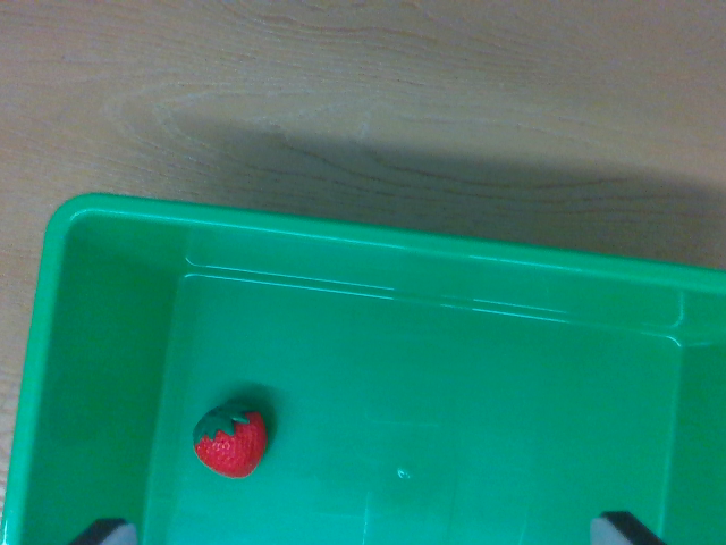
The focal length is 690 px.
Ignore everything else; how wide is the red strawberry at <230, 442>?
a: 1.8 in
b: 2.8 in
a
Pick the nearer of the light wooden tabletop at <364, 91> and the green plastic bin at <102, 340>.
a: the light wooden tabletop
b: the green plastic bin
b
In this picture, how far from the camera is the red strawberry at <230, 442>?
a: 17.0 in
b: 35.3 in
a
